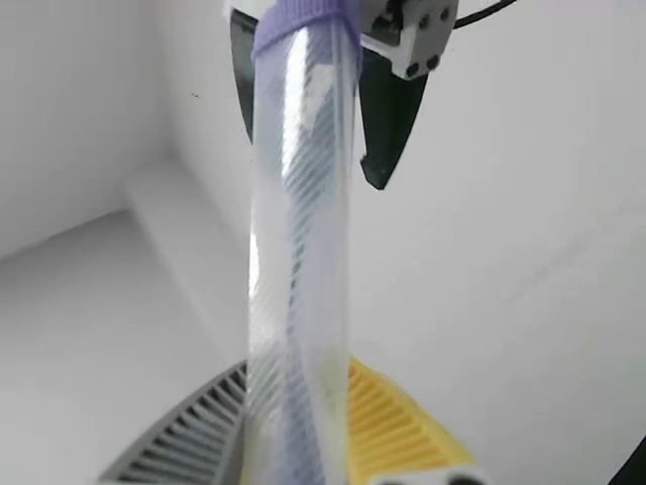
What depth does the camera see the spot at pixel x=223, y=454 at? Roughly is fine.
roughly 109 millimeters

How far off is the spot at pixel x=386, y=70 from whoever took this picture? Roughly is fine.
roughly 156 millimeters

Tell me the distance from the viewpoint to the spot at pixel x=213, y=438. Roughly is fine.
roughly 114 millimeters

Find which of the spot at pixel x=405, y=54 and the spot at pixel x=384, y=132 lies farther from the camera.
the spot at pixel x=384, y=132

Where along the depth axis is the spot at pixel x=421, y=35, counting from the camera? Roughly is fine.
roughly 146 millimeters

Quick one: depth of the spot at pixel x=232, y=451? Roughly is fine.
roughly 111 millimeters

